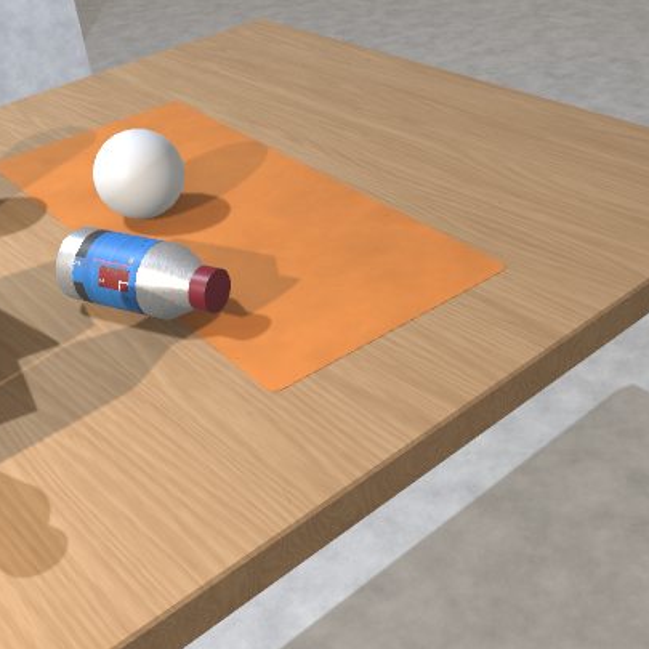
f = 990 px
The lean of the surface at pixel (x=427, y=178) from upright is 90°.
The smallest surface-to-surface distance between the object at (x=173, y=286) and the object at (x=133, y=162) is 6 centimetres.
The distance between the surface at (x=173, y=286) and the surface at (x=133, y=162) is 16 centimetres.
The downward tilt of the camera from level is 34°.
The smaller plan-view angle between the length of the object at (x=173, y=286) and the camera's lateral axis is 28°.
